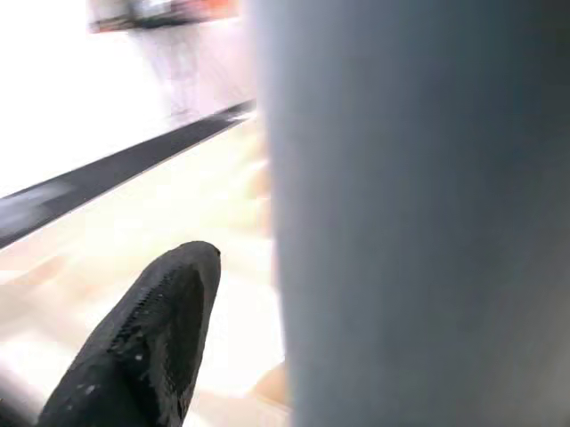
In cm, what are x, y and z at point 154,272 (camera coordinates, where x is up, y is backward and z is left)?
(-1.4, -7.8, 2.9)

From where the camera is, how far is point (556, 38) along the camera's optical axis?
0.282 feet

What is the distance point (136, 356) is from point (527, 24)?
0.112m

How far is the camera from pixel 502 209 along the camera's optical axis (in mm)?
71

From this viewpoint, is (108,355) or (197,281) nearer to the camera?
(108,355)

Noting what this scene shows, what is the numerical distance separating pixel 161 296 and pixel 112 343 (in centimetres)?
1.2

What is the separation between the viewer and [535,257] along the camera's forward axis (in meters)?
0.071

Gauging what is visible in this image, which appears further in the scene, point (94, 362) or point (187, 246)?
point (187, 246)

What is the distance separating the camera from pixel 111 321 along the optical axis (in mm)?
66

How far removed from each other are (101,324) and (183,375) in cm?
1.9

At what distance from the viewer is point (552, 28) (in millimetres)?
86

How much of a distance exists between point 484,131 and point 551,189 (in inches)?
0.65

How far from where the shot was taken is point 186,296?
76mm

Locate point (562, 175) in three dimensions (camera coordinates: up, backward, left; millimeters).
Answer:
(6, -66, -51)

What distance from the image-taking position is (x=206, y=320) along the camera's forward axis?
0.276ft

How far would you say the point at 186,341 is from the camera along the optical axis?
74mm

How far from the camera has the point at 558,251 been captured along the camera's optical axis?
2.73 inches

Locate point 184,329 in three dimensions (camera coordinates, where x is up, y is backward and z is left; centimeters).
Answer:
(-2.5, -7.4, 2.1)

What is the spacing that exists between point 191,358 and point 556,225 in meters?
0.077

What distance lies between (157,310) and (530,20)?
0.351 ft
